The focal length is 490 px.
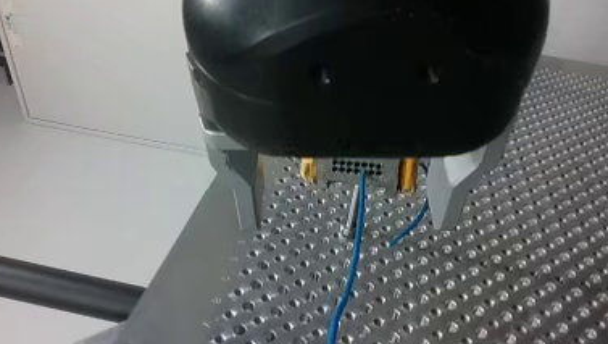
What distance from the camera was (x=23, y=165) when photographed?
154.9cm

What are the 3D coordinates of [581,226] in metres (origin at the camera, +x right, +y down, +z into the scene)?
(0.256, 0.051, 0.450)

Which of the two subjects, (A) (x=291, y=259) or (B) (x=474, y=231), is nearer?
(A) (x=291, y=259)

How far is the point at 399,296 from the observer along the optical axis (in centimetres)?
36.2

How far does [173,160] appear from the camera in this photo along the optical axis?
5.430 ft

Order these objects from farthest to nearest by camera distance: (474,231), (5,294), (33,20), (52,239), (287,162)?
1. (33,20)
2. (52,239)
3. (287,162)
4. (474,231)
5. (5,294)

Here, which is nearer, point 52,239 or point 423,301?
point 423,301

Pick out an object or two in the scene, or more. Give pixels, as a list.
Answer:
- thin post (352, 209)

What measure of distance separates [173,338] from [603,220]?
1.313 ft

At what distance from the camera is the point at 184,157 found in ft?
5.499

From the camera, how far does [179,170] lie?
5.302 feet

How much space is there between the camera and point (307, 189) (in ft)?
1.496

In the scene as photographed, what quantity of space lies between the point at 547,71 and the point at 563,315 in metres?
0.507

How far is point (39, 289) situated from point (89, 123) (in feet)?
4.678

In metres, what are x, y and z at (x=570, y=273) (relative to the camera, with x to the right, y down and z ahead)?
(0.219, 0.084, 0.402)

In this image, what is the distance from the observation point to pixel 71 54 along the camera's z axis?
153.0 centimetres

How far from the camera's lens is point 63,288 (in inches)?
14.77

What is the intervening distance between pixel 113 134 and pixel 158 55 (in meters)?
0.374
